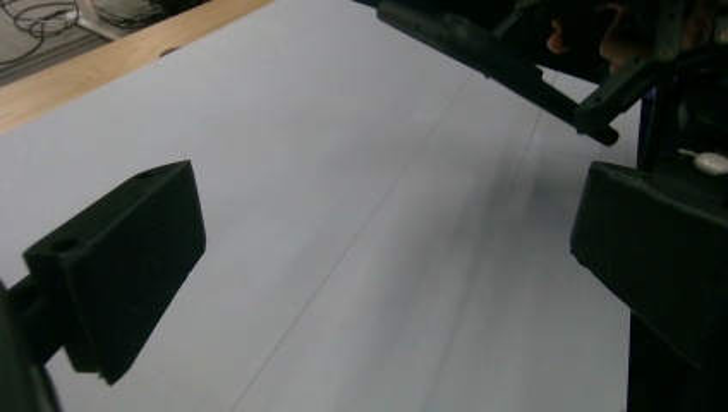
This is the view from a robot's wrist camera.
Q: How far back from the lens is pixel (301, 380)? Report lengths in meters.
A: 0.215 meters.
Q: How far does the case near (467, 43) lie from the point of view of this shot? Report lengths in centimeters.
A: 15.9 centimeters.
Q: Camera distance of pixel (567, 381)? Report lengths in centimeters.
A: 23.3 centimeters.
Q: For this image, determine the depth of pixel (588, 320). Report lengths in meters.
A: 0.264 meters.
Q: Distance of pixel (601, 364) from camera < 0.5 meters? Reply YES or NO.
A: YES.
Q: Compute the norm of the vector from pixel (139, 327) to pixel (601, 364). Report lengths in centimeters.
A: 27.7 centimeters.
